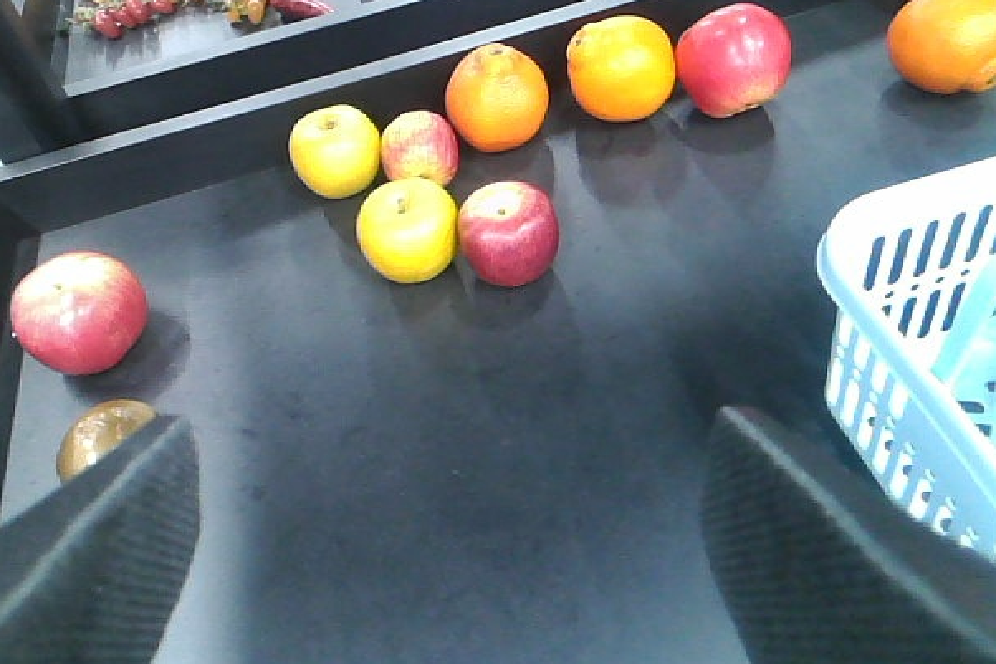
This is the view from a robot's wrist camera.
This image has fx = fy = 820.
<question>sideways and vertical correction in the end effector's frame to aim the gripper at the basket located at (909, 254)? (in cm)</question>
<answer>right 26.1 cm, then down 9.6 cm</answer>
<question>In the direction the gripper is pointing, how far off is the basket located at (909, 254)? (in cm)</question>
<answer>32.8 cm</answer>
